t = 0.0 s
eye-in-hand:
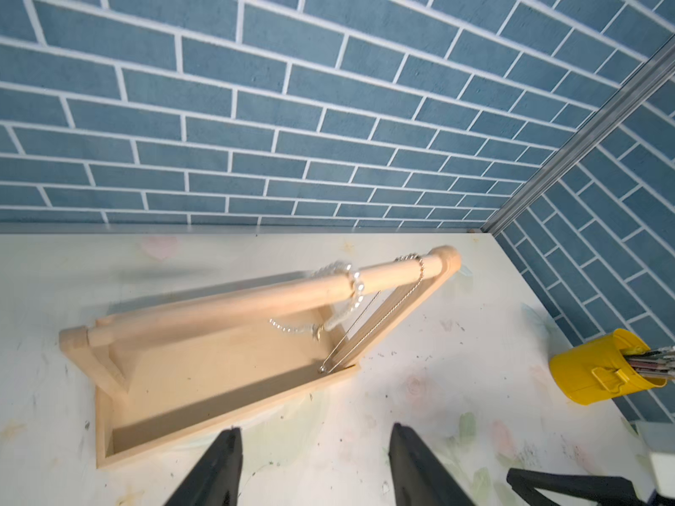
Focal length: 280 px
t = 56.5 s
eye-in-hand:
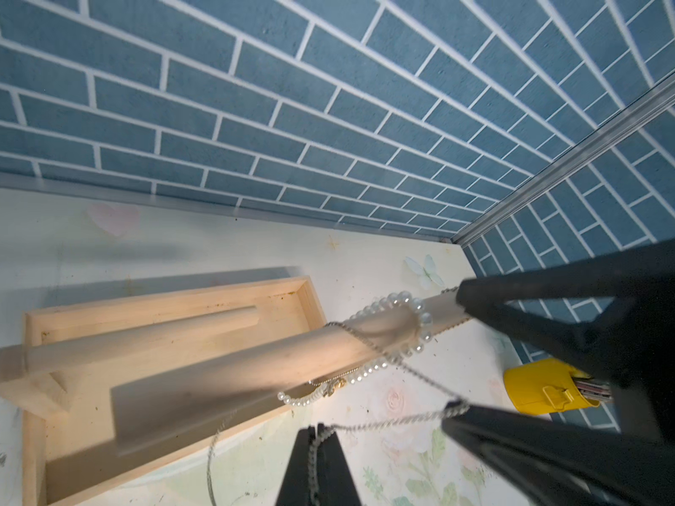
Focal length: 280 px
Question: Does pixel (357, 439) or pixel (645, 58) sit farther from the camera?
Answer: Pixel (645, 58).

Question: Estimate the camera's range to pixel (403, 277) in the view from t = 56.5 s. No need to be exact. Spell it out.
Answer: Twenty-four inches.

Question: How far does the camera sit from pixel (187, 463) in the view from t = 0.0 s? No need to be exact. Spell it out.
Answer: Eleven inches.

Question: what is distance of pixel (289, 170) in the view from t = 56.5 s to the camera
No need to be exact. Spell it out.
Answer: Seventeen inches.

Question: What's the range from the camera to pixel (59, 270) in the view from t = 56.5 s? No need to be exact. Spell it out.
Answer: Eleven inches.

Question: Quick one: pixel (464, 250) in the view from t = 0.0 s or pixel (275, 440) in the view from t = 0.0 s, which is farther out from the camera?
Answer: Pixel (464, 250) in the view from t = 0.0 s.

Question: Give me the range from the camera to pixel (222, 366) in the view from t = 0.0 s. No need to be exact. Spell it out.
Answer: Fourteen inches.

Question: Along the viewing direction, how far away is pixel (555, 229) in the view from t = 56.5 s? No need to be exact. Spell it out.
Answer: Twenty-seven inches.

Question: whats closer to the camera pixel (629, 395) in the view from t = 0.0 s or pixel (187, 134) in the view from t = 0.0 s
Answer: Pixel (187, 134) in the view from t = 0.0 s.

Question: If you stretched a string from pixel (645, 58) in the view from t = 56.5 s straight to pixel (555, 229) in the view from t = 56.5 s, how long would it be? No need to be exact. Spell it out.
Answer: Twelve inches.

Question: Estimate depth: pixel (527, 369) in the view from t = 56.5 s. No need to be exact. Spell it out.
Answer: Twenty-three inches.

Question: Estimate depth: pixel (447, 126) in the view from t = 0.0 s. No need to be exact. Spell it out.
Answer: Twenty inches.

